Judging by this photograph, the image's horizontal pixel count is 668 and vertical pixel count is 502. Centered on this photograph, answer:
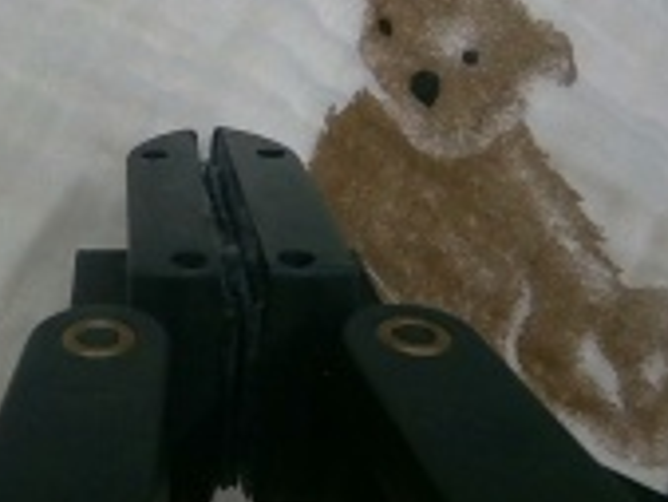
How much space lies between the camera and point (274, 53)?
12.3cm

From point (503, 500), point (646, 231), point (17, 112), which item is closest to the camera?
point (503, 500)

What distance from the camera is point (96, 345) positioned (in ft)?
0.236

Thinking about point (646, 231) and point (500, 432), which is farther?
point (646, 231)

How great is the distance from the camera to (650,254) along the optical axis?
13.4 cm

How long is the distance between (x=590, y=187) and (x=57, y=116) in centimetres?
7.7

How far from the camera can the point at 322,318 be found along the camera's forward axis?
8.1 centimetres

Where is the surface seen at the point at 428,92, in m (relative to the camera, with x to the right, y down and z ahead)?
(0.013, -0.023, 0.129)

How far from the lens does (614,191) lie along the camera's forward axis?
0.444 feet

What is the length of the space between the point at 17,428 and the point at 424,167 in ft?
0.251

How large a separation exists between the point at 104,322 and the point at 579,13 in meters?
0.098

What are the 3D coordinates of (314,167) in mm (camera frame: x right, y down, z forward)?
(-3, -11, 115)

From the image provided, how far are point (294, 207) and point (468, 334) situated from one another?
0.073 feet

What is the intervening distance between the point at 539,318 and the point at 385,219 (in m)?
0.025

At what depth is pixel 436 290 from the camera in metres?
0.108

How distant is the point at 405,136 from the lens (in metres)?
0.126

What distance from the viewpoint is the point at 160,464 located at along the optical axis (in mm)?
61

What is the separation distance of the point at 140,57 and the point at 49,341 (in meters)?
0.058

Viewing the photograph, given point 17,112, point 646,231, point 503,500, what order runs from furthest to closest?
point 646,231 > point 17,112 > point 503,500

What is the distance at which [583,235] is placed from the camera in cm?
13.1

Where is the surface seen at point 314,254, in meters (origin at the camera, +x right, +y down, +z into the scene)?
(-0.002, 0.000, 0.083)

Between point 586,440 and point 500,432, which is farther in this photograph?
point 586,440

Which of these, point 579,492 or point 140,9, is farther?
point 140,9
